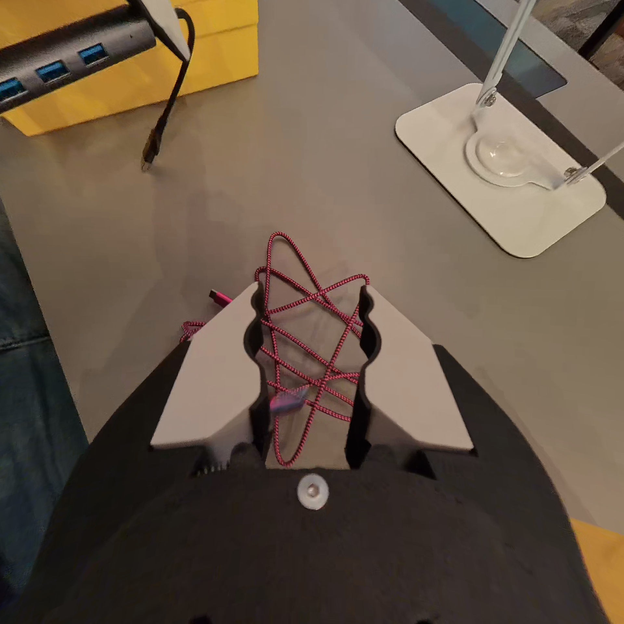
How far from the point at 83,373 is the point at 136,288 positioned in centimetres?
8.0

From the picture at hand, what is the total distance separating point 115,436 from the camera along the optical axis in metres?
0.062

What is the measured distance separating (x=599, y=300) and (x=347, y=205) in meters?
0.278

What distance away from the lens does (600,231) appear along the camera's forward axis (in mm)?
295

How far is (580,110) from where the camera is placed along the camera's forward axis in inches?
13.93

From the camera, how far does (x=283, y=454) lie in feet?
0.678

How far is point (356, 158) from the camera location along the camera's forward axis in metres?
0.302

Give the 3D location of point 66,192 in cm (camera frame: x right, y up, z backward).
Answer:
(-24.5, 11.9, -26.1)

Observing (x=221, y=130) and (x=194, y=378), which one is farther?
(x=221, y=130)

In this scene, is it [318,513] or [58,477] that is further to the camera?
[58,477]

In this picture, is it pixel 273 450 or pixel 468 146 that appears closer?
pixel 273 450

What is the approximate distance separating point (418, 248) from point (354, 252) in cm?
6.9

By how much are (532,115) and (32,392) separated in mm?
641

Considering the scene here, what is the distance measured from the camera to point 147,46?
138 millimetres

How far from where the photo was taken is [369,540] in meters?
0.044

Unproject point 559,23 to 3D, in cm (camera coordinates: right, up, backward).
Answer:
(152.0, 177.4, -161.0)

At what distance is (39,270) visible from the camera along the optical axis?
0.235m
